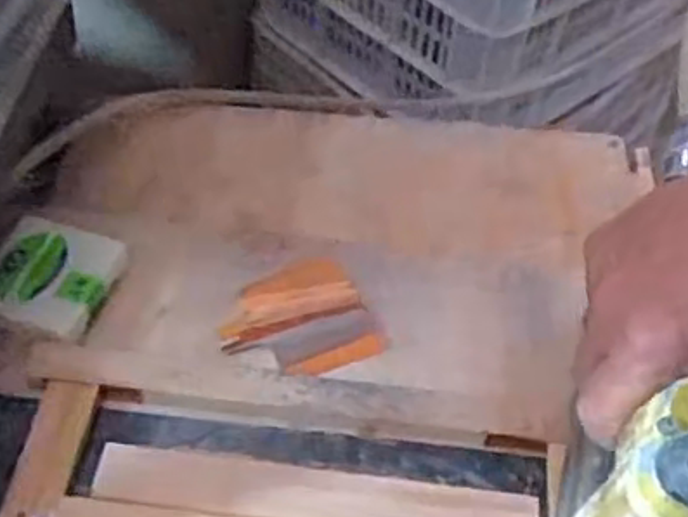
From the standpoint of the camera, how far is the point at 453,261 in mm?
645

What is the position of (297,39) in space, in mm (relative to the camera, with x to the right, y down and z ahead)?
(-57, -268, 1234)

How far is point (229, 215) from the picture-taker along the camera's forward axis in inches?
26.43

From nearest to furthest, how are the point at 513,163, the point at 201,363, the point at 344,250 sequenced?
1. the point at 201,363
2. the point at 344,250
3. the point at 513,163

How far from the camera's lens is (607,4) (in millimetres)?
1119

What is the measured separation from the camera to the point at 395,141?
731mm

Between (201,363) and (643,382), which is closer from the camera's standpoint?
(643,382)

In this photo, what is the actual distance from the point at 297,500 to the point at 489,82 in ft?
2.28

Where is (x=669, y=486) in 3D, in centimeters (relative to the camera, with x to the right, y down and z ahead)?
(11.5, 8.0, 36.0)

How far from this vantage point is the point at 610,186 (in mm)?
726

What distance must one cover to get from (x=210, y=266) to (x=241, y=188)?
0.09 metres

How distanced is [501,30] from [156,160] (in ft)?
1.58

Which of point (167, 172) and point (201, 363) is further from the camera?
point (167, 172)

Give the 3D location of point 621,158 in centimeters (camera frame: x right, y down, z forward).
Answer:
(20.3, -7.3, 74.3)

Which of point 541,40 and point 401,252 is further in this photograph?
point 541,40

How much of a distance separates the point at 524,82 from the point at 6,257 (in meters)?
0.70

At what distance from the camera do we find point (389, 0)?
111.2cm

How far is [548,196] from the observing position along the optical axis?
0.71 meters

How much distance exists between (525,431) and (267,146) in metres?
0.29

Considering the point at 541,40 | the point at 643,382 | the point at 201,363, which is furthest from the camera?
the point at 541,40

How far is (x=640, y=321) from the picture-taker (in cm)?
39.6

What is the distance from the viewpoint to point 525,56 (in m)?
1.09

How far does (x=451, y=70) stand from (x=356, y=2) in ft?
0.49
